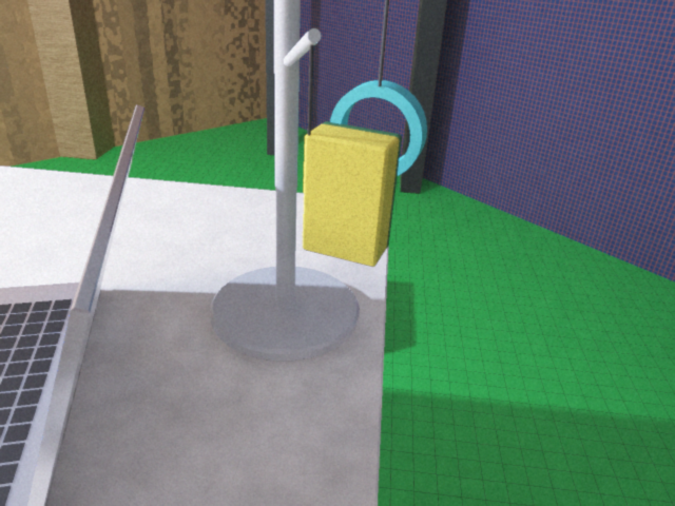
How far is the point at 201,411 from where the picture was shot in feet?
1.53

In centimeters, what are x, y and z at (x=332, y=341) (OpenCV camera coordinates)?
(-0.5, 8.6, 53.6)

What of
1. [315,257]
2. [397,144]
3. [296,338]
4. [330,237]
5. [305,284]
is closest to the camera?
[397,144]

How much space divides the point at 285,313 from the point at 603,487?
3.672ft

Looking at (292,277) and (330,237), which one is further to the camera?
(292,277)

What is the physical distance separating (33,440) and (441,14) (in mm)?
2340

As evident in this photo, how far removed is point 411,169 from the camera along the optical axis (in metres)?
2.69

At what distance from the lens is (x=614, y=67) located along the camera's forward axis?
6.791ft

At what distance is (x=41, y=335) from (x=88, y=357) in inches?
2.01

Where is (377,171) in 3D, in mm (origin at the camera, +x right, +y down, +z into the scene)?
(25, -51, 342)

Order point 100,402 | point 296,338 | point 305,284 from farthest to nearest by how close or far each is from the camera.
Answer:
point 305,284 → point 296,338 → point 100,402

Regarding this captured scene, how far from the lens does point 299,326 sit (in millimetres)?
551

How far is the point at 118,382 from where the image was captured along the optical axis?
49.1 centimetres

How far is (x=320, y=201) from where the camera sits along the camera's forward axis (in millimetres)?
367

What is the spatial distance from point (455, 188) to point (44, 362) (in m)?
2.50

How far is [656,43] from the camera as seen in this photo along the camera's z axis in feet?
6.37

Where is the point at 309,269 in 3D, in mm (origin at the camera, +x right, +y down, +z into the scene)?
(-33, 19, 646)

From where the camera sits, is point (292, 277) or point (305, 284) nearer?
point (292, 277)

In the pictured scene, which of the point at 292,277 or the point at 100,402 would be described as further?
the point at 292,277

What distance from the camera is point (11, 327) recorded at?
0.53 metres

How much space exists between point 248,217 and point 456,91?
6.859ft

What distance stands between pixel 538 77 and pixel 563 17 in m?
0.24

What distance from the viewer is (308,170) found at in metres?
0.36
